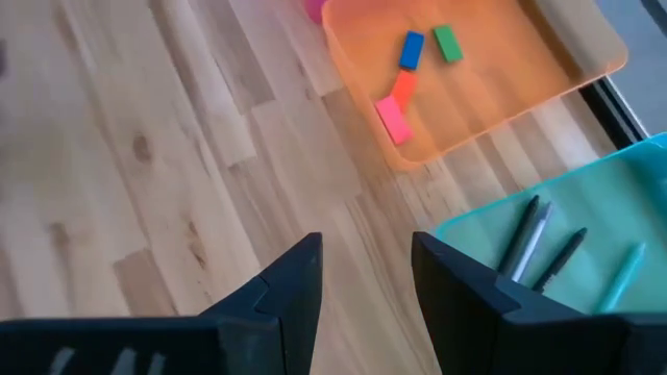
**Tell me how to nudge the arm so it's aiming right at the pink-red eraser @ (388, 107).**
right 4.1 cm; up 0.9 cm

**Work out how much the end effector should move sideways and vertically to point at the orange bin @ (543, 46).**
right 23.2 cm; up 7.4 cm

**Horizontal and vertical move so the jaws point at the blue eraser @ (413, 46)?**
right 7.3 cm; up 7.3 cm

**How far ahead of your fingertips is the pink-red eraser @ (388, 107), counting only the way the gripper faces?**
approx. 27.5 cm

